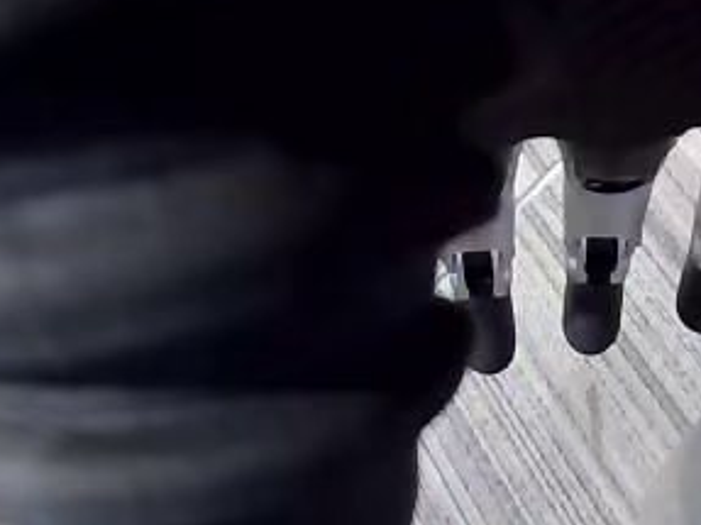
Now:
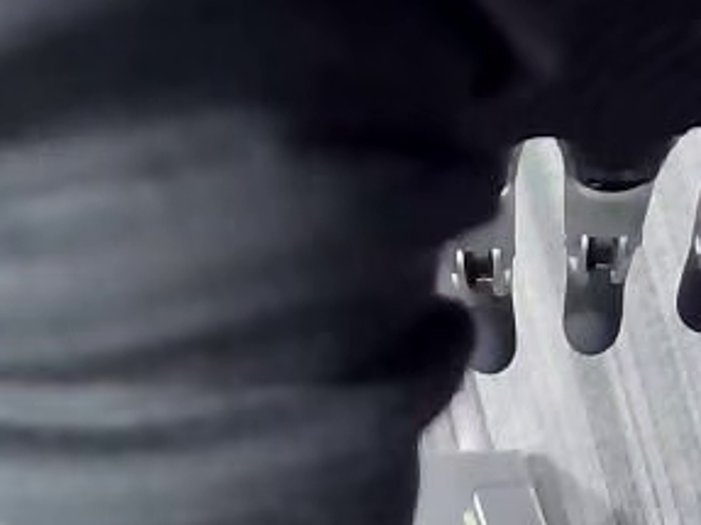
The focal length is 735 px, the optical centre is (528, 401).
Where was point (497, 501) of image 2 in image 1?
out of view
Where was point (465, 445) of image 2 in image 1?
out of view
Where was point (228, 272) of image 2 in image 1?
on the gripper
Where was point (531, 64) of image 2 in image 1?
on the gripper
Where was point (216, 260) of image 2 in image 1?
on the gripper
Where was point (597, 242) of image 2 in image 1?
on the gripper
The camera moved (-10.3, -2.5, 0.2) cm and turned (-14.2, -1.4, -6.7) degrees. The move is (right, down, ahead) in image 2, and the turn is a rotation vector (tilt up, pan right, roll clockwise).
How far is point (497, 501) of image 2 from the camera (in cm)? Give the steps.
Same point in image 1: out of view, so can't triangulate
Estimated depth ≈ 60.3 cm
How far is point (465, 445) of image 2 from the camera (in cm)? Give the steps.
Same point in image 1: out of view, so can't triangulate
Estimated depth ≈ 71.7 cm
